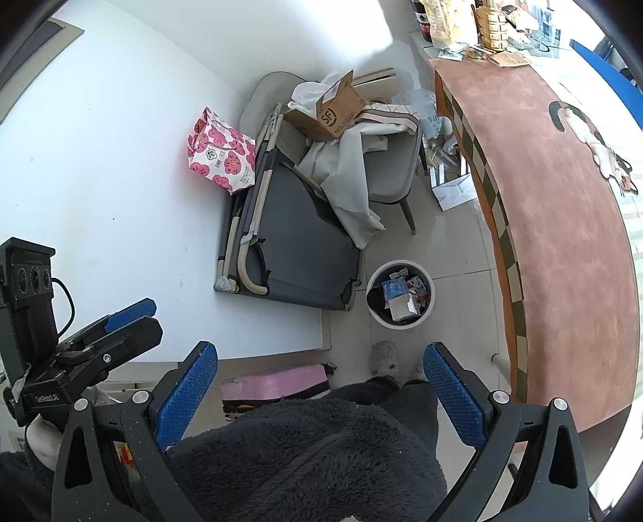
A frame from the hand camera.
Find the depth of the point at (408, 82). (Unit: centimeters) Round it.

I'd estimate 74 cm.

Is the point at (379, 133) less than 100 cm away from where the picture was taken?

Yes

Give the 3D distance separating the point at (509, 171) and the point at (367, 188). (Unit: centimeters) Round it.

My estimate is 48 cm.

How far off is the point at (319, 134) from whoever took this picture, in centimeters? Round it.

Estimated at 74 cm.

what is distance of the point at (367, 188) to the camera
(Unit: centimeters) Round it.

About 76 cm from the camera.

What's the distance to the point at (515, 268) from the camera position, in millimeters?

Depth: 383 mm.

